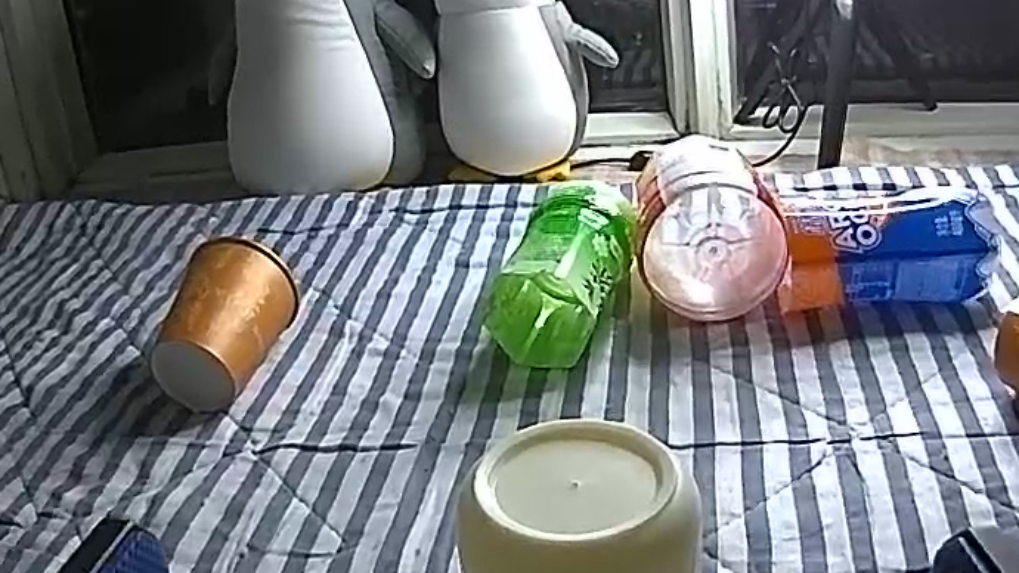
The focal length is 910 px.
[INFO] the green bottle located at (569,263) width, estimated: 58 mm
